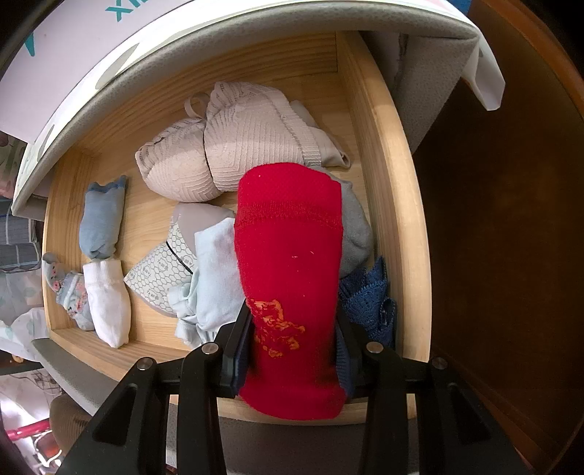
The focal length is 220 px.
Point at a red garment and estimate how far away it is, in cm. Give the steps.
Pixel: (288, 226)
Edge pixels: (243, 292), (337, 290)
Apparent size = sqrt((337 - 243)^2 + (292 - 290)^2) = 94 px
Physical size ≈ 3.9 cm
Depth = focal length * physical size / apparent size = 220 * 3.9 / 94 = 9.1 cm
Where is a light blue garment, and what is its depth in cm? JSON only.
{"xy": [104, 201], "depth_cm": 21.0}
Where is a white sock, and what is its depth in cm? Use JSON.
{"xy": [108, 297], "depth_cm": 19.2}
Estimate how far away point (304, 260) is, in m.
0.088
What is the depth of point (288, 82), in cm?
20.6
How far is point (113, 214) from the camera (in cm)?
21.1
